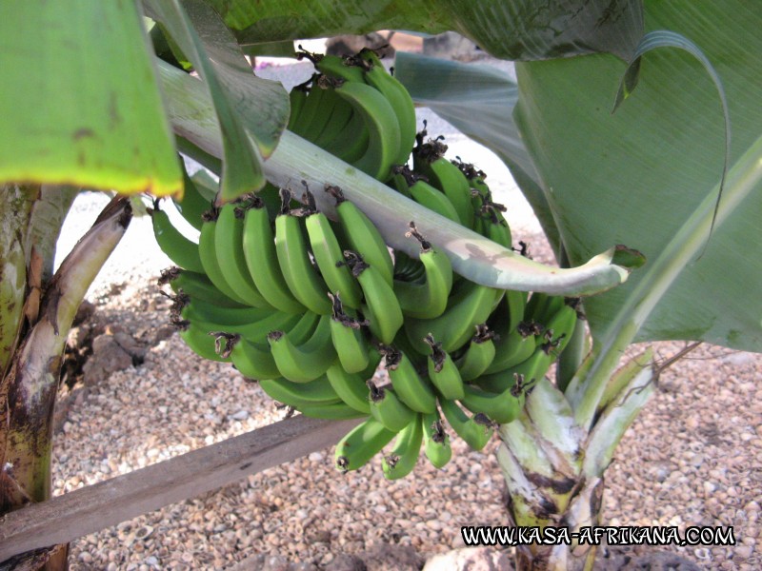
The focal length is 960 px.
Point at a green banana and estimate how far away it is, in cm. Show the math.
Pixel: (298, 261)
Opposite edges: (281, 188), (316, 312)
Size in the image = sqrt((316 - 281)^2 + (312 - 188)^2) = 129 px
Actual size ≈ 14.7 cm
Depth = focal length * actual size / size in the image = 960 * 14.7 / 129 = 109.4 cm
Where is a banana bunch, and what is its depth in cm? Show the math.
Pixel: (361, 286)
Opposite edges: (201, 176), (494, 423)
Size in the image = sqrt((494 - 201)^2 + (423 - 176)^2) = 383 px
Actual size ≈ 47.1 cm
Depth = focal length * actual size / size in the image = 960 * 47.1 / 383 = 118.1 cm
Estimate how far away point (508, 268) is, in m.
1.071
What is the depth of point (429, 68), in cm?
154.0
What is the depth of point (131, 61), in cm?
67.0
